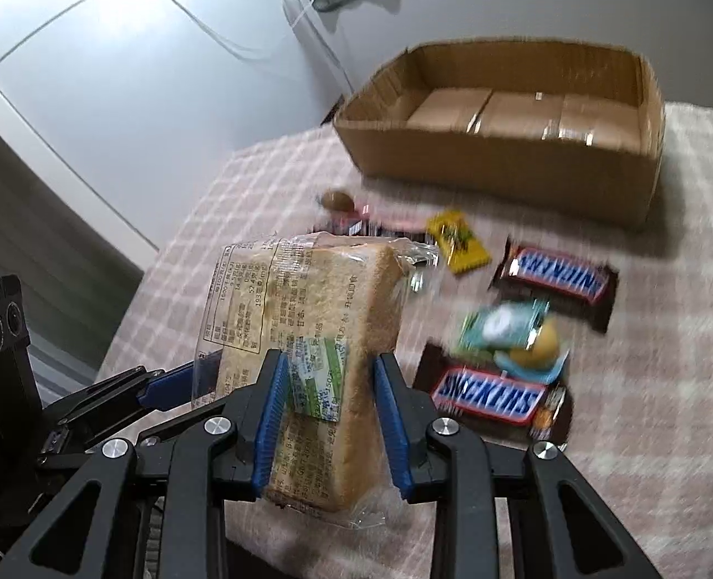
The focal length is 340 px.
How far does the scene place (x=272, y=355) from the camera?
0.113m

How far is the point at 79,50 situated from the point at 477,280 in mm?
557

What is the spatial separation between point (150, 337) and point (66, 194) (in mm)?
221

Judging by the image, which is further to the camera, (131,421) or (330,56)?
(330,56)

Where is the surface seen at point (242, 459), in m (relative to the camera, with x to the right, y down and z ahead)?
(-0.026, 0.040, 0.069)

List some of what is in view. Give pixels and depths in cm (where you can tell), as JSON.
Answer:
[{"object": "yellow packet", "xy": [459, 240], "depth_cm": 21.7}, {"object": "checked blanket", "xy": [656, 368]}, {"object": "open cardboard box", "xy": [516, 145], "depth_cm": 17.4}]

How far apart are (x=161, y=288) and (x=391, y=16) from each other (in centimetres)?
70.2

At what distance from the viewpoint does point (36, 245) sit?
345mm

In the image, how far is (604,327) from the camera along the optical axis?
15.0 centimetres

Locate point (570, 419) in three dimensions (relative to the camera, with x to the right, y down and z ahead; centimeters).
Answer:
(10.3, 6.2, 13.1)

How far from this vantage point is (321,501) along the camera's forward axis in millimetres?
104

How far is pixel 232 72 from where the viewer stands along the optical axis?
504mm

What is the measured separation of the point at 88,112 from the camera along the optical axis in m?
0.304

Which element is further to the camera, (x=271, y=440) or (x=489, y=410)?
(x=489, y=410)

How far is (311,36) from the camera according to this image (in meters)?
0.659

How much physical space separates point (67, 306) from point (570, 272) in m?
0.631

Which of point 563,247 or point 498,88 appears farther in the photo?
point 498,88

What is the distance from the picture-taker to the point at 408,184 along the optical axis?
0.912 feet
